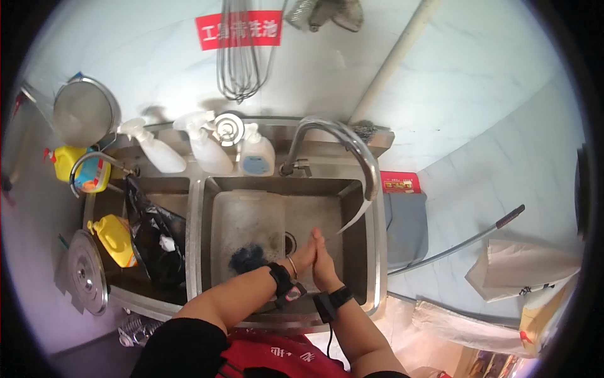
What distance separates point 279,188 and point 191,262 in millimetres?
405

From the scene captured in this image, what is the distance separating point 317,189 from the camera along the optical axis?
0.752 metres

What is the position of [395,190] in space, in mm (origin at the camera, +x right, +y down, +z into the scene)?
(530, -13, 919)

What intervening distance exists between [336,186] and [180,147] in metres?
0.597

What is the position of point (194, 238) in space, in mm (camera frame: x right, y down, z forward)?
(-291, 135, 498)

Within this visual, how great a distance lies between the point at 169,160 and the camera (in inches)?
18.26

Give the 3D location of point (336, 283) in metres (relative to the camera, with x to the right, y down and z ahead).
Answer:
(0.093, 0.204, 0.392)

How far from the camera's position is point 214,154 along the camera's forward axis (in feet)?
1.581

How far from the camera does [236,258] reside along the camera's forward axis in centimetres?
68.5

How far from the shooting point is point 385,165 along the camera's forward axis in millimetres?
868

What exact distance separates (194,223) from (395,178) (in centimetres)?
97.5

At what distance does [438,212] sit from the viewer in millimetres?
787

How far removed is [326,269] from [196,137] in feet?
1.347

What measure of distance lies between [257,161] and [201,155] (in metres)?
0.159

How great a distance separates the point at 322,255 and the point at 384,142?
0.367m

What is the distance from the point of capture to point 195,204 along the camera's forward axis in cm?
52.1

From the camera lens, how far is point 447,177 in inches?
28.65

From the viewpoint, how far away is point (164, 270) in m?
0.609
